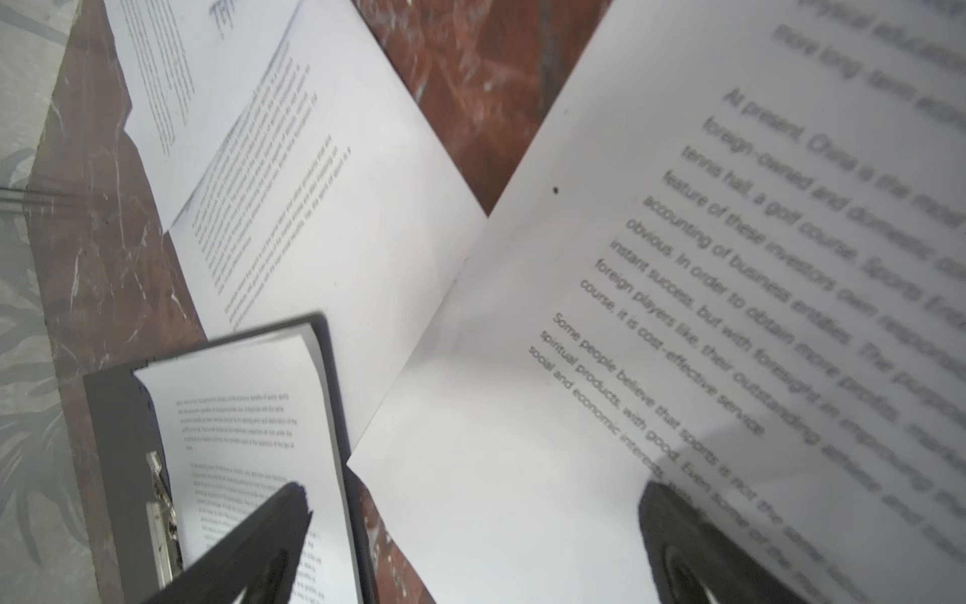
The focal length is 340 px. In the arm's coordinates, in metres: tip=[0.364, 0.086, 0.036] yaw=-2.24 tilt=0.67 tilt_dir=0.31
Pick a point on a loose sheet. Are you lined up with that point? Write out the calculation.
Loose sheet: at (574, 367)
Going straight down, the gripper lands at: (509, 453)
Offset right in the image ~ 0.021 m
Offset up in the image ~ 0.032 m
Image right, in the arm's axes = (cos(yaw), sin(yaw)) = (cos(-2.24), sin(-2.24)) = (-0.620, -0.784)
Image up, in the arm's axes = (-sin(yaw), cos(yaw)) = (0.784, -0.620)
Move = offset right * image right + offset up * image up = 0.021 * (-0.620, -0.784) + 0.032 * (0.784, -0.620) = (0.012, -0.036) m
Target = tip + move = (0.364, 0.086) + (0.012, -0.036) = (0.376, 0.050) m
Length of the move = sqrt(0.012**2 + (-0.036)**2) = 0.038 m
Lined up (within 0.02 m)? 0.038 >= 0.02, so no
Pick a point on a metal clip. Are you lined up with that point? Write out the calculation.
Metal clip: at (160, 512)
Going straight down, the gripper lands at: (509, 453)
Offset right in the image ~ -0.292 m
Offset up in the image ~ -0.123 m
Image right, in the arm's axes = (cos(yaw), sin(yaw)) = (cos(-2.24), sin(-2.24)) = (-0.620, -0.784)
Image up, in the arm's axes = (-sin(yaw), cos(yaw)) = (0.784, -0.620)
Move = offset right * image right + offset up * image up = -0.292 * (-0.620, -0.784) + (-0.123) * (0.784, -0.620) = (0.085, 0.305) m
Target = tip + move = (0.364, 0.086) + (0.085, 0.305) = (0.449, 0.391) m
Length of the move = sqrt(0.085**2 + 0.305**2) = 0.317 m
Lined up (within 0.02 m)? 0.317 >= 0.02, so no
